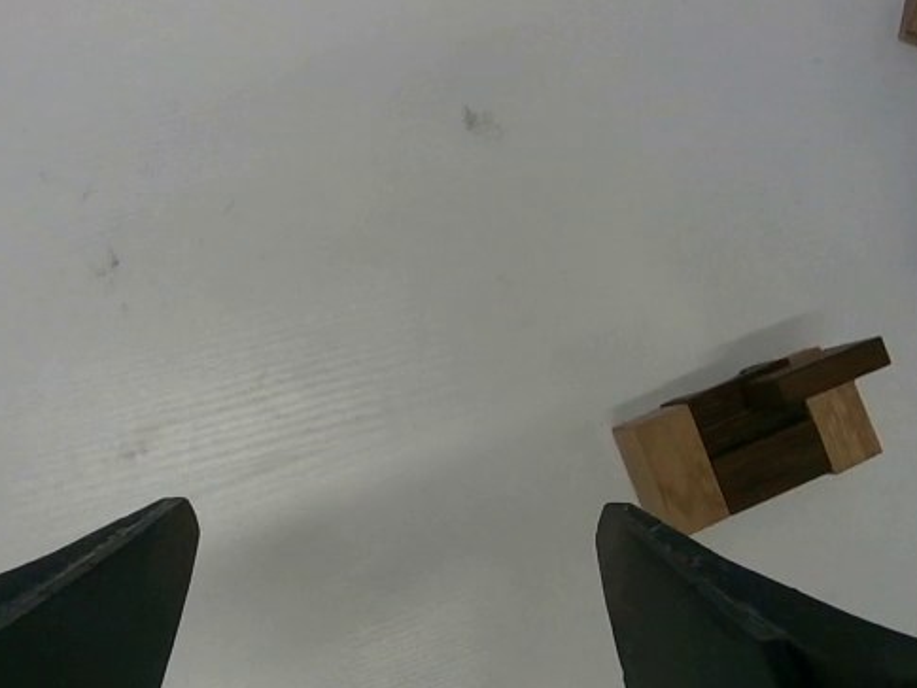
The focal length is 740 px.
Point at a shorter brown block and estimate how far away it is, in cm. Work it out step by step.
Location: (668, 465)
Edge pixels: (647, 414), (695, 530)
Apparent size = √((695 - 647)² + (530 - 414)²) = 126 px
True size ≈ 6.0 cm
Depth = focal length × true size / apparent size = 740 × 6.0 / 126 = 35.2 cm
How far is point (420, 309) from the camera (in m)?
0.367
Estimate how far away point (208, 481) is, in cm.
34.7
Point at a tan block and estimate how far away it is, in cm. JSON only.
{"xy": [840, 414], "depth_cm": 36.7}
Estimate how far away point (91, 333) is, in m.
0.343
